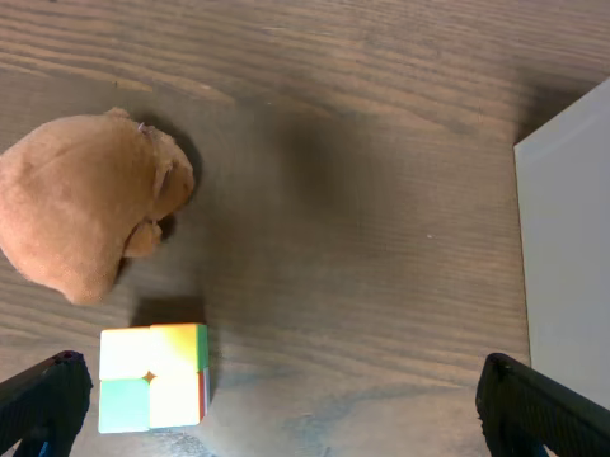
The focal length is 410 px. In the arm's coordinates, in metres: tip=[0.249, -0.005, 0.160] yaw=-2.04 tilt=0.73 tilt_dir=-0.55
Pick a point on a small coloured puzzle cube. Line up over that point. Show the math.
Small coloured puzzle cube: at (154, 370)
Spot straight below the gripper: (255, 355)
Offset right in the picture ~ -0.051 m
Offset up in the picture ~ -0.007 m
Picture right, in the arm's axes = (cos(yaw), sin(yaw)) = (cos(-2.04), sin(-2.04)) = (-0.452, -0.892)
Picture up, in the arm's axes = (-sin(yaw), cos(yaw)) = (0.892, -0.452)
Move = offset right * picture right + offset up * picture up = -0.051 * (-0.452, -0.892) + (-0.007) * (0.892, -0.452) = (0.017, 0.049) m
New position = tip + move = (0.249, -0.005) + (0.017, 0.049) = (0.266, 0.044) m
Length of the move = sqrt(0.017**2 + 0.049**2) = 0.052 m
Lined up to begin with (within 0.02 m)? 0.052 >= 0.02, so no
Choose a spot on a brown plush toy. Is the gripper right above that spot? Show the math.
Brown plush toy: at (73, 197)
Spot straight below the gripper: (255, 355)
Offset right in the picture ~ -0.090 m
Offset up in the picture ~ 0.072 m
Picture right, in the arm's axes = (cos(yaw), sin(yaw)) = (cos(-2.04), sin(-2.04)) = (-0.452, -0.892)
Picture up, in the arm's axes = (-sin(yaw), cos(yaw)) = (0.892, -0.452)
Move = offset right * picture right + offset up * picture up = -0.090 * (-0.452, -0.892) + 0.072 * (0.892, -0.452) = (0.105, 0.048) m
New position = tip + move = (0.249, -0.005) + (0.105, 0.048) = (0.354, 0.043) m
Length of the move = sqrt(0.105**2 + 0.048**2) = 0.115 m
Lined up (within 0.02 m)? 0.115 >= 0.02, so no
